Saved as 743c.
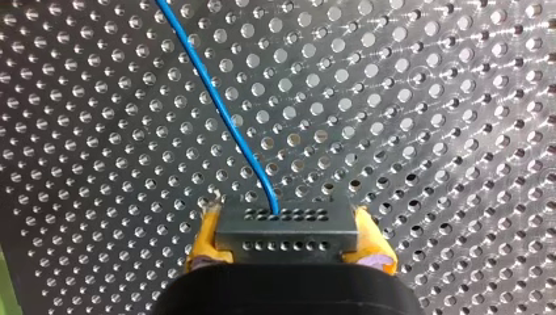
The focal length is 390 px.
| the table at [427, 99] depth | 26.8 cm. |
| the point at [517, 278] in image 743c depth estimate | 29.3 cm. |
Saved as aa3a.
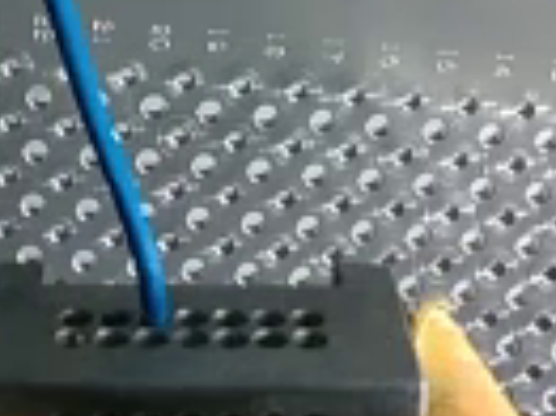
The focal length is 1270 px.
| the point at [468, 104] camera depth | 45.7 cm. |
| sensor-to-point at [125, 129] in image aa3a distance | 44.7 cm. |
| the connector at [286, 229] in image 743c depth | 11.2 cm. |
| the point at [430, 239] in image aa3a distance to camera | 47.0 cm. |
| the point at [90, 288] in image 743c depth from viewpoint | 35.5 cm. |
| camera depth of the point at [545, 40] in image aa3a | 44.8 cm. |
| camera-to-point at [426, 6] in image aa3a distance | 44.1 cm. |
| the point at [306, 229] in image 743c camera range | 11.2 cm. |
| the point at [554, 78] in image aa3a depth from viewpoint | 45.3 cm. |
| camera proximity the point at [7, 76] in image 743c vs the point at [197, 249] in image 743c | The point at [197, 249] in image 743c. |
